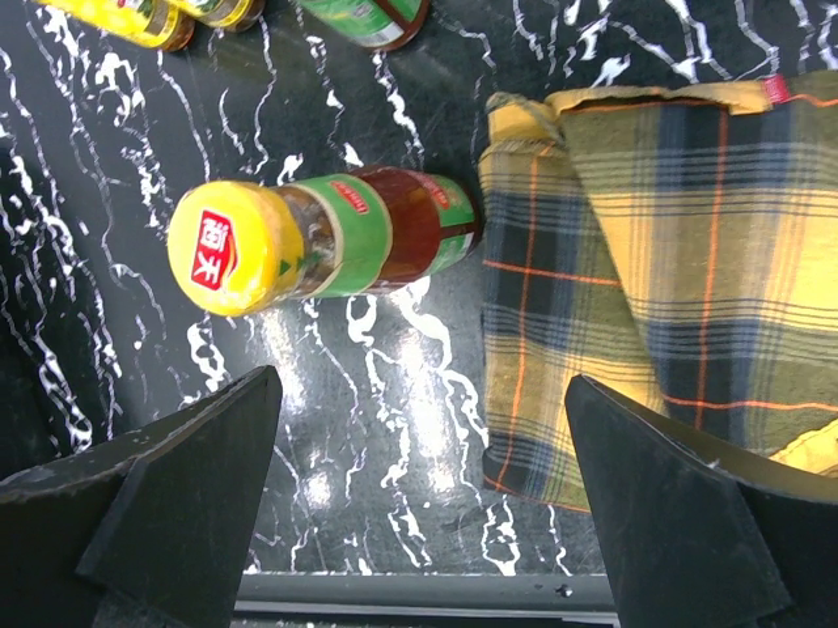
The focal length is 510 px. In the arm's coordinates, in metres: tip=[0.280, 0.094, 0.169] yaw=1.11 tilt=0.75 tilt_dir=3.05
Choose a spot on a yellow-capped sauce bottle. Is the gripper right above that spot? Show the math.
Yellow-capped sauce bottle: pixel (368, 229)
Going straight down, the gripper lands at: (501, 313)
Error right in the picture ≈ -0.021 m
Error up in the picture ≈ 0.045 m
Picture right, in the arm's axes = (cos(yaw), sin(yaw)) = (cos(1.11), sin(1.11)) = (0.445, 0.896)
Picture up, in the arm's axes = (-sin(yaw), cos(yaw)) = (-0.896, 0.445)
Move = error right × picture right + error up × picture up = -0.021 × (0.445, 0.896) + 0.045 × (-0.896, 0.445) = (-0.050, 0.001) m
Goal = tip + move = (0.280, 0.094) + (-0.050, 0.001) = (0.230, 0.095) m
Length of the move = √((-0.050)² + 0.001²) = 0.050 m
Lined up (within 0.02 m)? 0.050 ≥ 0.02, so no
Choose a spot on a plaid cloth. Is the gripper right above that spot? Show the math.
Plaid cloth: pixel (661, 232)
Going straight down, the gripper lands at: (501, 313)
Error right in the picture ≈ 0.073 m
Error up in the picture ≈ 0.043 m
Picture right, in the arm's axes = (cos(yaw), sin(yaw)) = (cos(1.11), sin(1.11)) = (0.445, 0.896)
Picture up, in the arm's axes = (-sin(yaw), cos(yaw)) = (-0.896, 0.445)
Move = error right × picture right + error up × picture up = 0.073 × (0.445, 0.896) + 0.043 × (-0.896, 0.445) = (-0.006, 0.085) m
Goal = tip + move = (0.280, 0.094) + (-0.006, 0.085) = (0.274, 0.179) m
Length of the move = √((-0.006)² + 0.085²) = 0.085 m
Lined up (within 0.02 m)? 0.085 ≥ 0.02, so no
